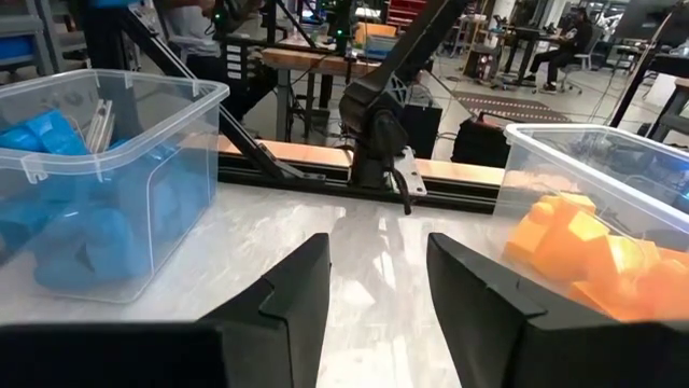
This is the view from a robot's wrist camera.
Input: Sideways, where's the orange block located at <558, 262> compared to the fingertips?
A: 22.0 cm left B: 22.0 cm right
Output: B: 22.0 cm right
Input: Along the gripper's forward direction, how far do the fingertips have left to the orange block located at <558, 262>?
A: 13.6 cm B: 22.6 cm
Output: B: 22.6 cm
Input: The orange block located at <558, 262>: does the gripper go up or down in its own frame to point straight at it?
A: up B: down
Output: B: down
